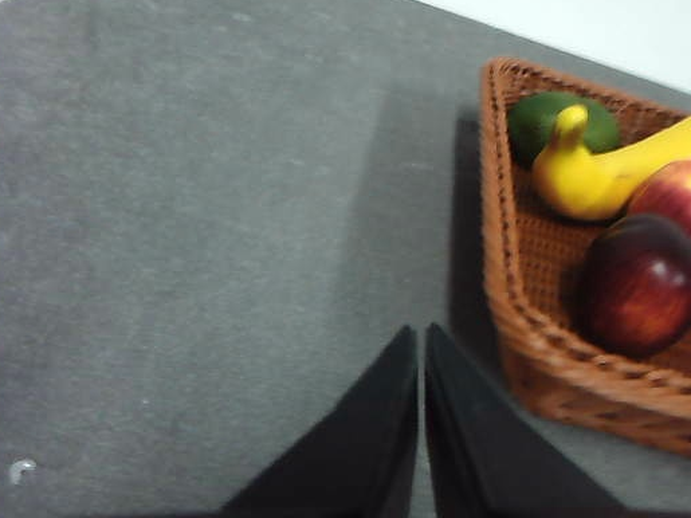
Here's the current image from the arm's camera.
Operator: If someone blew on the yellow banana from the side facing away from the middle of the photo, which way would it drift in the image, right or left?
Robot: left
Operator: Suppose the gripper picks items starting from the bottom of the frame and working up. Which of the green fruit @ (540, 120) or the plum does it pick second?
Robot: the green fruit
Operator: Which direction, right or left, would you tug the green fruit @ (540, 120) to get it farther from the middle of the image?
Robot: right
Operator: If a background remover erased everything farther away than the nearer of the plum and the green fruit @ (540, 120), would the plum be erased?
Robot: no
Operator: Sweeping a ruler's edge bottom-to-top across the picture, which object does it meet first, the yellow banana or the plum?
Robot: the plum
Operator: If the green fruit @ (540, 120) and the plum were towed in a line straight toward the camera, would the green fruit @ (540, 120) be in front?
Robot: no
